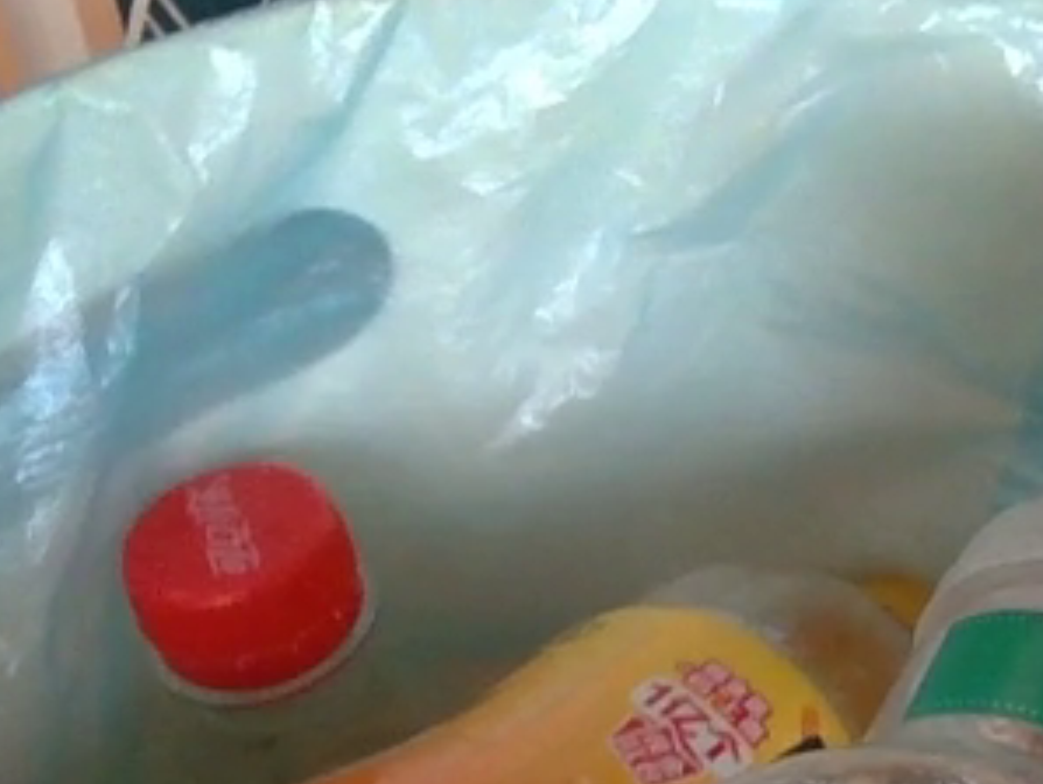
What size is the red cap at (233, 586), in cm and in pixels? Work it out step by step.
True size ≈ 2.9 cm
Opposite edges: (142, 626), (351, 536)
Size in pixels = √((351 - 142)² + (626 - 536)²) = 228 px
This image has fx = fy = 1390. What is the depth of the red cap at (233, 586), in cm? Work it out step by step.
Distance from the camera = focal length · true size / size in pixels = 1390 · 2.9 / 228 = 17.7 cm
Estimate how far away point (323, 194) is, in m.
0.181
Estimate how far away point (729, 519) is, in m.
0.224
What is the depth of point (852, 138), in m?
0.187
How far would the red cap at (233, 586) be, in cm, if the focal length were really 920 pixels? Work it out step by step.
Distance from the camera = focal length · true size / size in pixels = 920 · 2.9 / 228 = 11.7 cm
